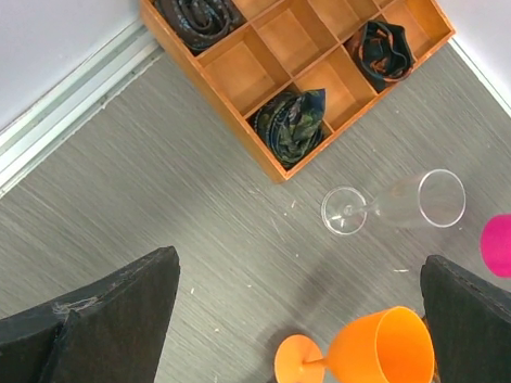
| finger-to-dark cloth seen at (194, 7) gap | 426 mm |
